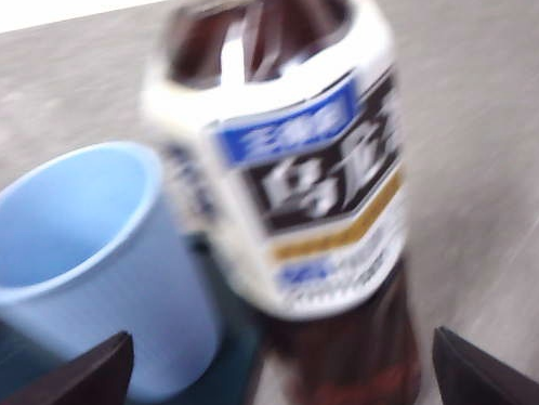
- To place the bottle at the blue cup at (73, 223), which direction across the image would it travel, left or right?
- left
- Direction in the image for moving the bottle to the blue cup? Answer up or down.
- down
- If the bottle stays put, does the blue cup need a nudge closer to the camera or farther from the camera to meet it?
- closer
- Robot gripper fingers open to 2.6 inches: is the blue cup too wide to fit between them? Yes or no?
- yes
